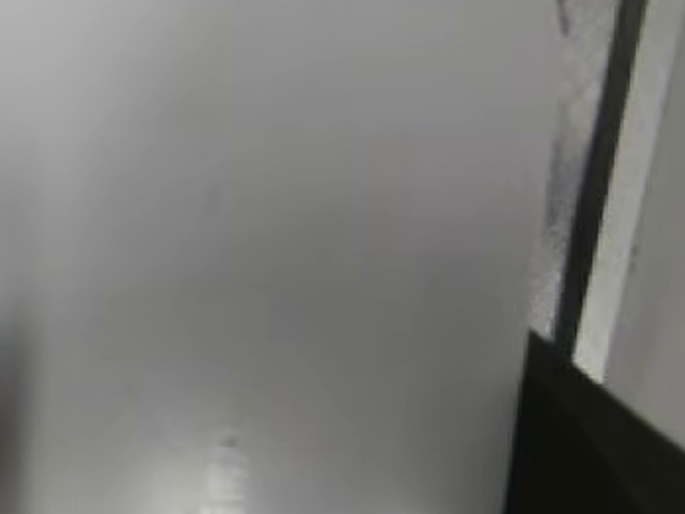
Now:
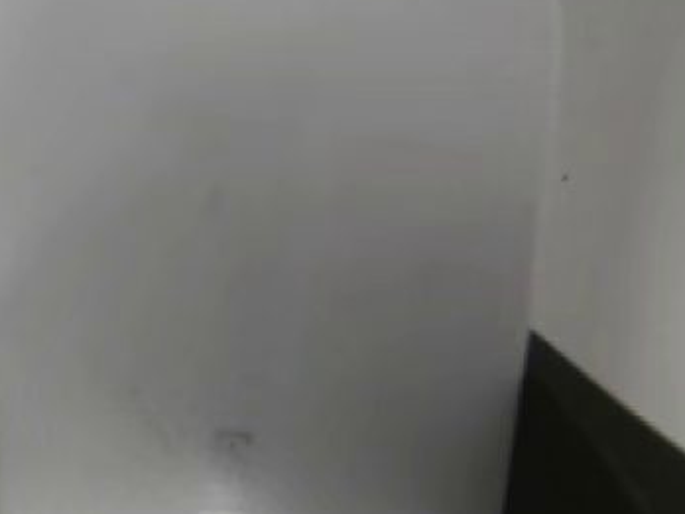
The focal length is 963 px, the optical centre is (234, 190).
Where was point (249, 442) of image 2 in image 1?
moved
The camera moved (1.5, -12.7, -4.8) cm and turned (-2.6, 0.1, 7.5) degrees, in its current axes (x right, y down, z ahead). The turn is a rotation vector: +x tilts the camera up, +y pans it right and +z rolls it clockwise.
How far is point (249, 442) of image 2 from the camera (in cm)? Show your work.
In image 1: it moved, so can't triangulate
Estimated depth ≈ 10.6 cm
